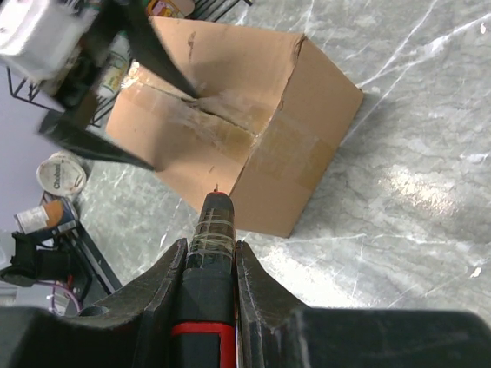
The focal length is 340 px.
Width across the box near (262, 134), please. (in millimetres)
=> About 159 millimetres
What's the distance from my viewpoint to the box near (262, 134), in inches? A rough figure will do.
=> About 10 inches
